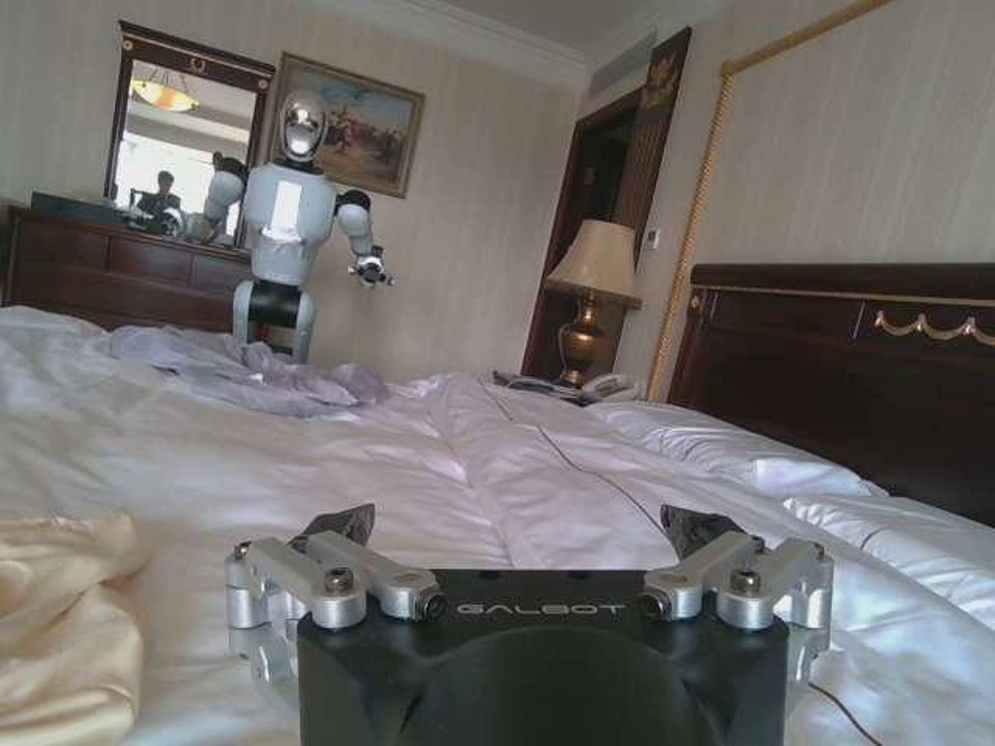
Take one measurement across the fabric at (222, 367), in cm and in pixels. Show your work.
Actual span ≈ 62.8 cm
Endpoints: (107, 340), (374, 403)
Span in pixels = sqrt((374 - 107)^2 + (403 - 340)^2) = 274 px
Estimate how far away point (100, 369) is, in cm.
117.5
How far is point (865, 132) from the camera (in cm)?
170.5
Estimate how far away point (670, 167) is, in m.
2.673
